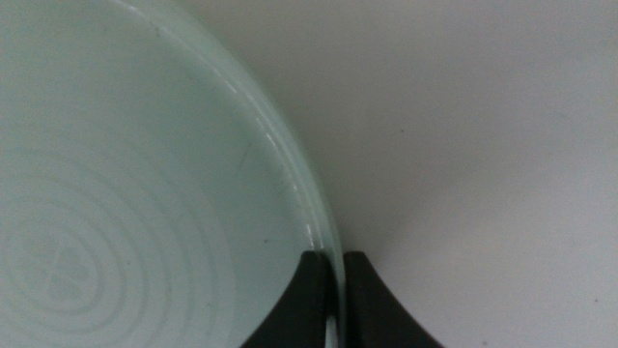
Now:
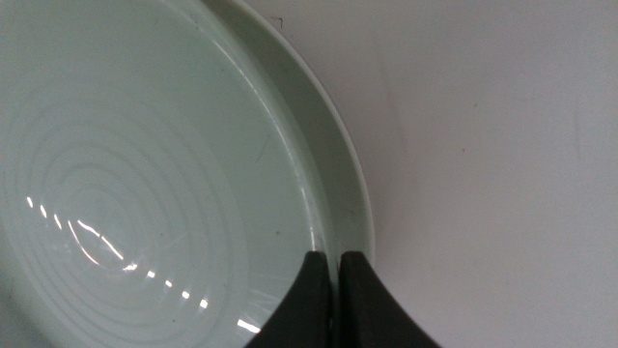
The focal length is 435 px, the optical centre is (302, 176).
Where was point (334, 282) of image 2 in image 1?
on the gripper
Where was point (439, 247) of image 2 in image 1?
out of view
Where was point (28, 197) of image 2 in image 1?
out of view
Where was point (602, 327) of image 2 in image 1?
out of view
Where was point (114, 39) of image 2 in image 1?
out of view
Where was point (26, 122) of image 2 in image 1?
out of view
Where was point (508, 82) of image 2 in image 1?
out of view
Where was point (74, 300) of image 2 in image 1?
out of view
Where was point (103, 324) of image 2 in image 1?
out of view
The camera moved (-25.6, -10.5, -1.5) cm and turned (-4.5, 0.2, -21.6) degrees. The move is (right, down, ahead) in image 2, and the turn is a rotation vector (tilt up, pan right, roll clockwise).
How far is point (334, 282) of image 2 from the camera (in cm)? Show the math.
In image 1: it moves with the camera, so can't triangulate
Depth by eye ≈ 12.0 cm
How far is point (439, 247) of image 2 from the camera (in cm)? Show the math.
In image 1: out of view, so can't triangulate
Depth by eye ≈ 16.4 cm
